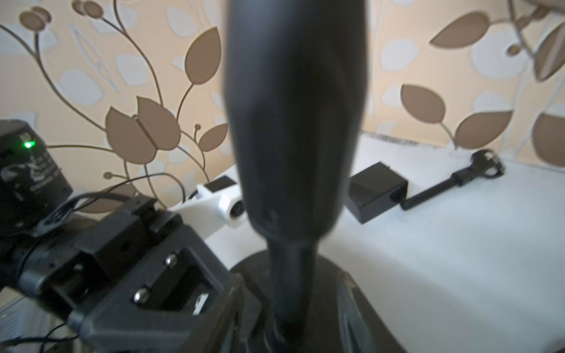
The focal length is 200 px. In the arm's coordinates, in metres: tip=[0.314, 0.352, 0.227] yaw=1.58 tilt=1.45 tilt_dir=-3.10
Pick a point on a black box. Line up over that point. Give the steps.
Black box: pixel (377, 186)
Spot straight below the gripper: (288, 285)
Error right in the picture ≈ 0.121 m
Error up in the picture ≈ 0.235 m
Picture right, in the arm's axes = (cos(yaw), sin(yaw)) = (cos(1.58), sin(1.58)) = (-0.009, 1.000)
Picture up, in the arm's axes = (-sin(yaw), cos(yaw)) = (-1.000, -0.009)
Move = error right × picture right + error up × picture up = 0.121 × (-0.009, 1.000) + 0.235 × (-1.000, -0.009) = (-0.236, 0.119) m
New position = tip + move = (0.314, 0.352) + (-0.236, 0.119) = (0.078, 0.471) m
Length of the move = √((-0.236)² + 0.119²) = 0.264 m
Lined up before moving (within 0.02 m)? 0.264 ≥ 0.02, so no
